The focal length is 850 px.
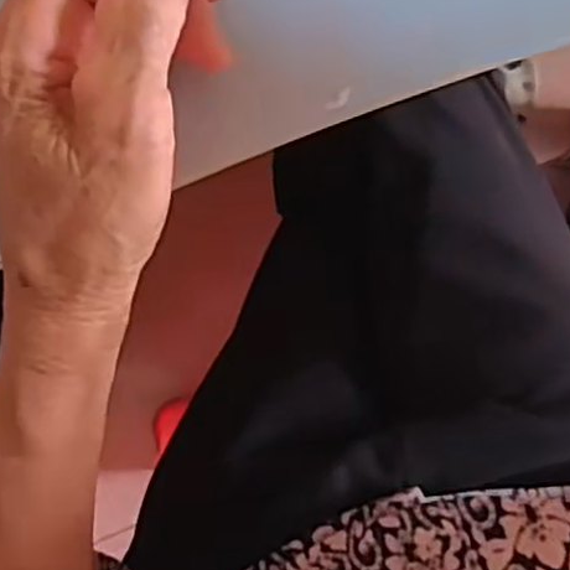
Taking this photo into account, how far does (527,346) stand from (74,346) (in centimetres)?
25.8

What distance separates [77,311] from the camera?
0.768 feet

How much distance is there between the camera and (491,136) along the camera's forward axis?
1.539 ft

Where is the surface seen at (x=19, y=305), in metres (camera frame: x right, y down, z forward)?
(-0.076, 0.006, 0.238)

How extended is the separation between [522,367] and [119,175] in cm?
27.1

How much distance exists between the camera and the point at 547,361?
0.426 metres

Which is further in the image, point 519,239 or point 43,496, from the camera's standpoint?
point 519,239

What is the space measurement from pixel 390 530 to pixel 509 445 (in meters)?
0.076

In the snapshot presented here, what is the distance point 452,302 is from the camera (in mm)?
436

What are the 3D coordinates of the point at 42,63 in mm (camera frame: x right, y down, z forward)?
(-64, -59, 217)

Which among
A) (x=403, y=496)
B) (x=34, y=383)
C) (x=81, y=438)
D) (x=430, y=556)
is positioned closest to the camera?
(x=34, y=383)

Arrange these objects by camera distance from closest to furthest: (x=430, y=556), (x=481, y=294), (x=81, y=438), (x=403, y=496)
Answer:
(x=81, y=438)
(x=430, y=556)
(x=403, y=496)
(x=481, y=294)

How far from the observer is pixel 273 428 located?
42.9cm

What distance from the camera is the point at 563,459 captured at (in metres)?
0.403

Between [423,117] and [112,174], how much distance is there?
10.50 inches

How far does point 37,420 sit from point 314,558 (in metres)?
0.169

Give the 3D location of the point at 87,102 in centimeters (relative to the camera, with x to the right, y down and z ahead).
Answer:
(-5.1, -4.7, 21.3)

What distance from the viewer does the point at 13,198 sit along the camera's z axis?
0.223 metres

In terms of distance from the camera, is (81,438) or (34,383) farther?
(81,438)

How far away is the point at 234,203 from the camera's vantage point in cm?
72.1

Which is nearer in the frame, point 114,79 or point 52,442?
point 114,79

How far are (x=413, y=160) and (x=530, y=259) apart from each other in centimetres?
7.8

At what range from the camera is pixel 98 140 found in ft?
0.695
